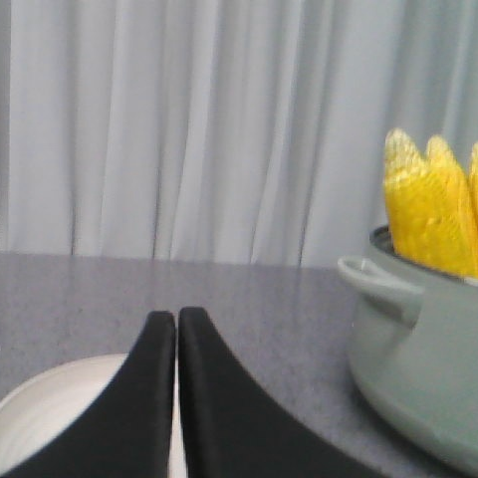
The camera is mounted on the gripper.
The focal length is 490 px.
How far left/right must the TCP travel to sit in line with the cream plate? I need it in millimeters. Return JSON. Use signs: + is right.
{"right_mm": -87}
In the image, to point at the cream plate, up or down for the end effector? Return JSON.
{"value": "down"}
Sideways and up-down adjustment to point the claw at the pot? I need it in millimeters. Return JSON. Count right and up as positive.
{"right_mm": 169, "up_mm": -131}
my fingertips and the corn near (426, 229), less than 100mm apart? Return JSON.
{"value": false}
